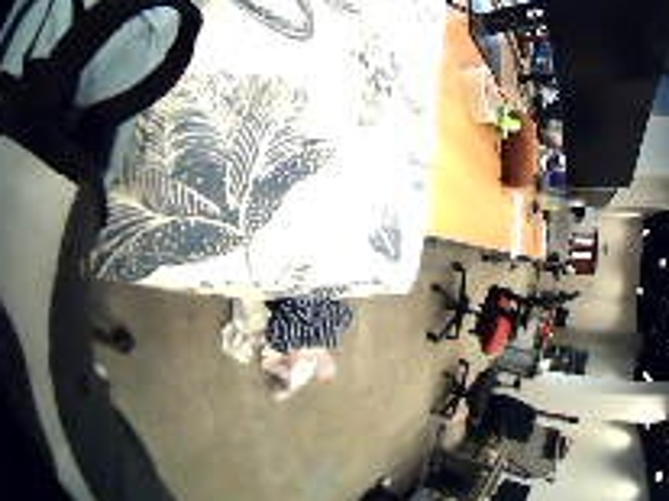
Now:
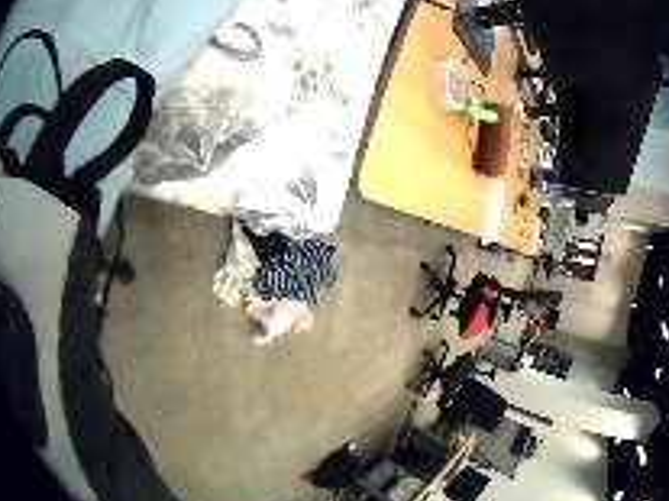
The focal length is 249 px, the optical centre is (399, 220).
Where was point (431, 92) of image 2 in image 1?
[464, 103]
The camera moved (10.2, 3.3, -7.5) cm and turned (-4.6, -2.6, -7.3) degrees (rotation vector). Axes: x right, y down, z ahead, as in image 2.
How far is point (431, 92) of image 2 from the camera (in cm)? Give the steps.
In image 1: (464, 103)
Lens distortion: too large to triangulate
Depth by eye: about 47.2 cm
